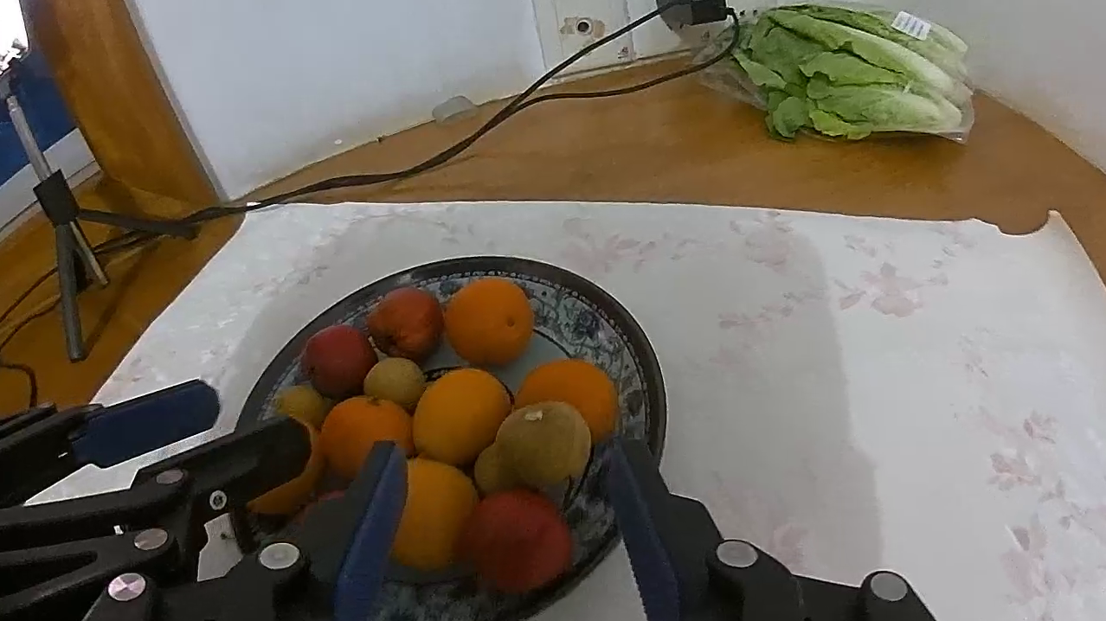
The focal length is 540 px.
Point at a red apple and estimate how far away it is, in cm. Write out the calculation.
Location: (339, 357)
Endpoints: (320, 391), (354, 327)
Span in pixels = √((354 - 320)² + (391 - 327)²) = 72 px
Real span ≈ 3.0 cm
Depth = focal length · real span / span in pixels = 540 · 3.0 / 72 = 22.5 cm
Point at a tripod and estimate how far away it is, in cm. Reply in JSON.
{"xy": [80, 260], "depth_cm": 35.6}
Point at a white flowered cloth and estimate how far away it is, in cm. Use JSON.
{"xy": [922, 400], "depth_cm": 16.1}
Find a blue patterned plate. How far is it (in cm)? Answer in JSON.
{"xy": [580, 318], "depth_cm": 22.1}
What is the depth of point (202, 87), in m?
0.380
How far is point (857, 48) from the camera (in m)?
0.289
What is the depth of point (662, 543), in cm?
8.1
